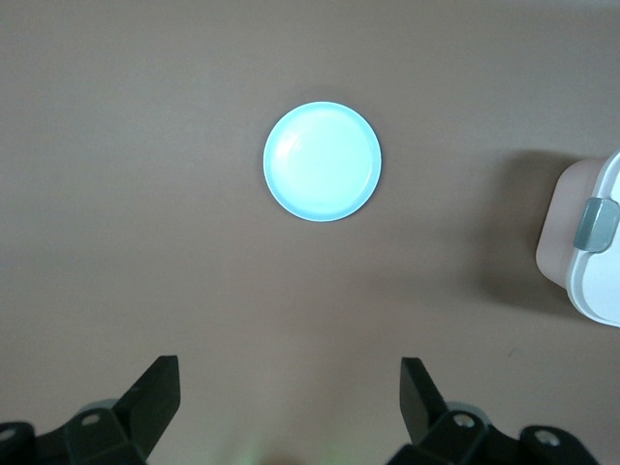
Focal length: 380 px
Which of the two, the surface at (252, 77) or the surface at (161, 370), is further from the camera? The surface at (252, 77)
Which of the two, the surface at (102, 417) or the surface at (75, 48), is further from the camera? The surface at (75, 48)
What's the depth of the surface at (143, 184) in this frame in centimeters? 63.0 centimetres
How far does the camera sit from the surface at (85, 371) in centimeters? 69.8 centimetres
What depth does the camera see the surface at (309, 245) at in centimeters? 63.1 centimetres
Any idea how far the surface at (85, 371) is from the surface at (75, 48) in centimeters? 56.6 centimetres
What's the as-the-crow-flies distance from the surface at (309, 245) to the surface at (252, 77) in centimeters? 28.5 centimetres
